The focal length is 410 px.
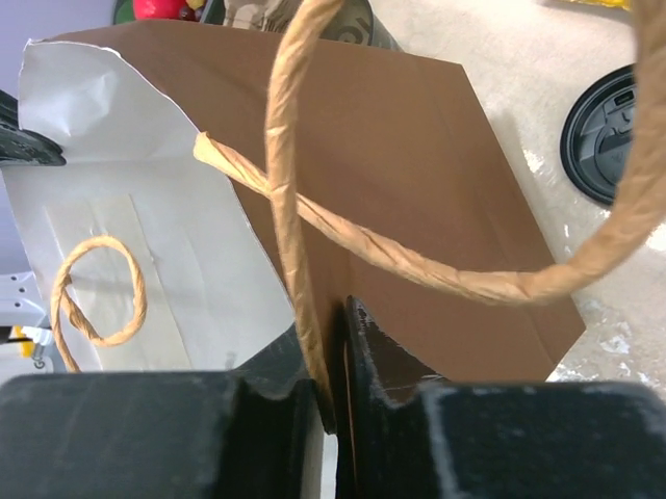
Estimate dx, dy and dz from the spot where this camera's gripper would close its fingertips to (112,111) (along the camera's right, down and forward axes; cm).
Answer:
(-9.0, -7.6, 1.3)

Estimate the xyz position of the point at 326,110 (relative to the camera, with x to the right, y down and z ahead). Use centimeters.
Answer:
(-0.7, -6.4, 18.0)

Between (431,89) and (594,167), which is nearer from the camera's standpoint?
(431,89)

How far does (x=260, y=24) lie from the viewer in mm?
416

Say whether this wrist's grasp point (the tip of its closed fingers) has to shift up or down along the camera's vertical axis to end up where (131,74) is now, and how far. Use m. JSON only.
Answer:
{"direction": "up", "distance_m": 0.081}

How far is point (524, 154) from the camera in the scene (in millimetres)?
328

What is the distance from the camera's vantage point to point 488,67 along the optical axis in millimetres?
346

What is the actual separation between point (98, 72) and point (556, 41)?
322 millimetres

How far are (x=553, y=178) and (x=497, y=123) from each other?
0.217 feet

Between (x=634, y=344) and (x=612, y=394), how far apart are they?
12.34 inches

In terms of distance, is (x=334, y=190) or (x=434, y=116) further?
(x=434, y=116)

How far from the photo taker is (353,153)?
0.182 meters

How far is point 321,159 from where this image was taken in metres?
0.166

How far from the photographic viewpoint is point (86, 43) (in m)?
0.135

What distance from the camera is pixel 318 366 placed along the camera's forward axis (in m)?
0.093

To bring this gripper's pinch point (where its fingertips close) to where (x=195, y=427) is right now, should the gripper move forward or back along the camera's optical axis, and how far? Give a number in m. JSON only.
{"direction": "back", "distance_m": 0.117}

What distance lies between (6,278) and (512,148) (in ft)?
1.826

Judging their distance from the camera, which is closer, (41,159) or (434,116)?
(41,159)

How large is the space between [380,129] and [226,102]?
83 mm

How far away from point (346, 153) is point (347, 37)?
18.5cm

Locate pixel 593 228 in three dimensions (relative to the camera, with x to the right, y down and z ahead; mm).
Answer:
(185, -20, 298)

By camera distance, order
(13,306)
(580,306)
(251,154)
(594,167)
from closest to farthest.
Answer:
(251,154) → (594,167) → (580,306) → (13,306)

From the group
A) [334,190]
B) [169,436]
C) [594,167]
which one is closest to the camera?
[169,436]

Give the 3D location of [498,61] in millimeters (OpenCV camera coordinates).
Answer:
(132, -163, 340)

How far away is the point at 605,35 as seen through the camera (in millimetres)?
295

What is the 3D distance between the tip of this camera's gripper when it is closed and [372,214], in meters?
0.047

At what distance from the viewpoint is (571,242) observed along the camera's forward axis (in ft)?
1.006
